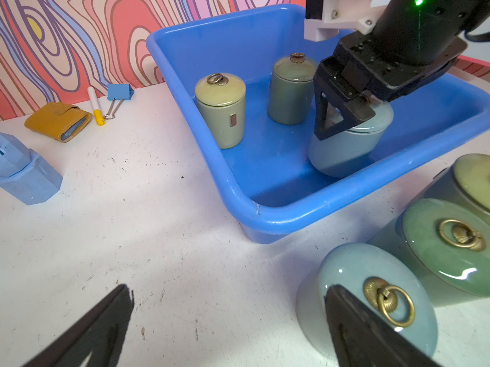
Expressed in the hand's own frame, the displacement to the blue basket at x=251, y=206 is 0.7 inches to the right, 0.1 inches up and 2.5 inches forward.
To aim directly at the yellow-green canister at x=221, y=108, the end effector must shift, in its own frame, up.
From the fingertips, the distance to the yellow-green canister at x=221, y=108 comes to 9.8 inches.
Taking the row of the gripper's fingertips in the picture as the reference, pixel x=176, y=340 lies below it.
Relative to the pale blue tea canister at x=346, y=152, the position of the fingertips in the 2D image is lower.
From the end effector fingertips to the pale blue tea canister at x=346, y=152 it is 9.3 inches.
